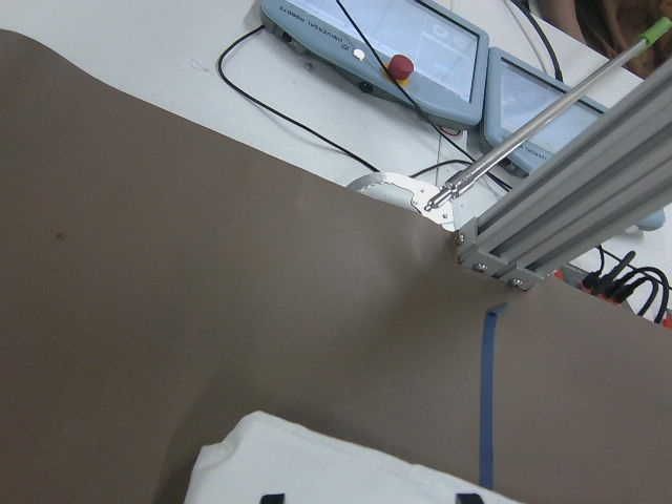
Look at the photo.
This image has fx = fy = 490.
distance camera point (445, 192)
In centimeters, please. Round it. 52
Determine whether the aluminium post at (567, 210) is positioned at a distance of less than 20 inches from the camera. Yes.
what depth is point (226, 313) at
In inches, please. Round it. 11
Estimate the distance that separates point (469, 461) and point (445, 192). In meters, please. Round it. 0.30
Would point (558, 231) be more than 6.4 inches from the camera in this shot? Yes.
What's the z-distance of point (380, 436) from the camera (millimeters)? 280
